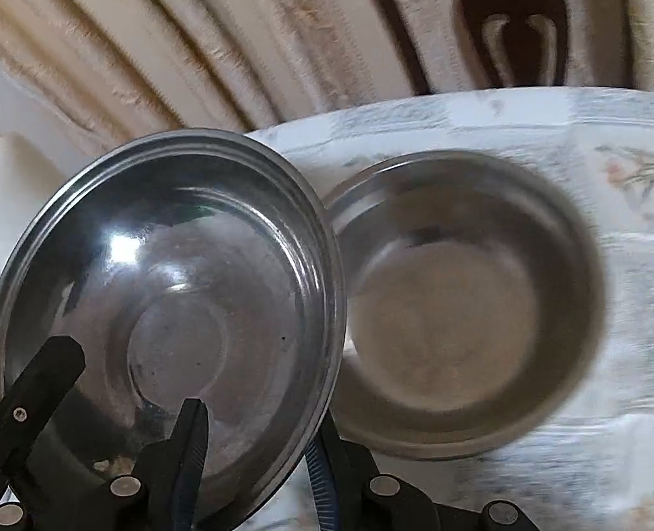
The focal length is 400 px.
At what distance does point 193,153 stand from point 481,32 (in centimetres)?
53.9

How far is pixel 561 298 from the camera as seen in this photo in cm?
17.7

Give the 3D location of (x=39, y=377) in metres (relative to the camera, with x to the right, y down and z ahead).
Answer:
(-0.100, 0.038, 0.109)

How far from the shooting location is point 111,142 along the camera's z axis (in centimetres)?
80.9

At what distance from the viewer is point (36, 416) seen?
99 mm

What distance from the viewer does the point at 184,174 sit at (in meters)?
0.142

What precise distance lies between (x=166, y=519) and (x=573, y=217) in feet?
0.672

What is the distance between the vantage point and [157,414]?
15.1 centimetres

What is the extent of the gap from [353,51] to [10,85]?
2.546ft

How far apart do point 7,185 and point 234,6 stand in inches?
16.27

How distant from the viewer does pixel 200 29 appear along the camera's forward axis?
1.737ft

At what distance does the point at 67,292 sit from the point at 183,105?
0.626 metres

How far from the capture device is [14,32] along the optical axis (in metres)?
0.546

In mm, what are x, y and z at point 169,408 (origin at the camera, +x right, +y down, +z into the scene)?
(-65, 60, 150)

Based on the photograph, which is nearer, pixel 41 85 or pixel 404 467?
pixel 404 467

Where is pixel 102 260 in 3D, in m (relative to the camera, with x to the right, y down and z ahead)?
(-0.096, -0.004, 0.154)

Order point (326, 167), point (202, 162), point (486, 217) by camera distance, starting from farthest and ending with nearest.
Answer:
1. point (326, 167)
2. point (486, 217)
3. point (202, 162)

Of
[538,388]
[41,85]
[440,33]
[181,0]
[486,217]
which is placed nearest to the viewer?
[538,388]

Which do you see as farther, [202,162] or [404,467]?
[404,467]

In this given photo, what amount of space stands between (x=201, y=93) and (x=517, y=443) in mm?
690

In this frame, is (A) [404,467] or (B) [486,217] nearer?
(A) [404,467]

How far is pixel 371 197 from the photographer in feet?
0.734

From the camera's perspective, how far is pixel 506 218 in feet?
0.667
